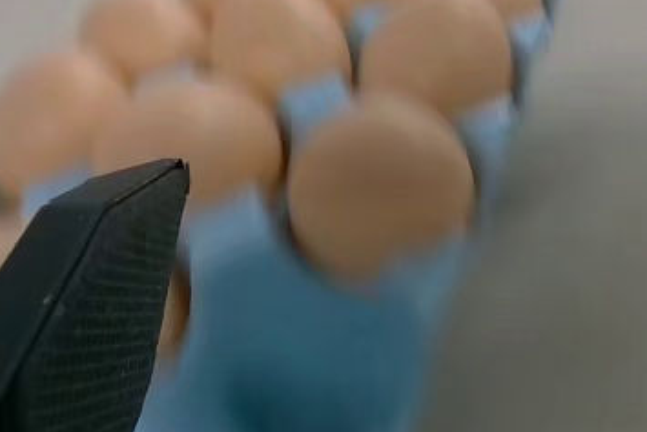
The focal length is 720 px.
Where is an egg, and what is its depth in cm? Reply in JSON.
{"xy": [381, 186], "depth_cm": 15.4}
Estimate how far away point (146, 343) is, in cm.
8.3
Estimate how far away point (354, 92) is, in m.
0.213
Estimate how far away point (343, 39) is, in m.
0.217
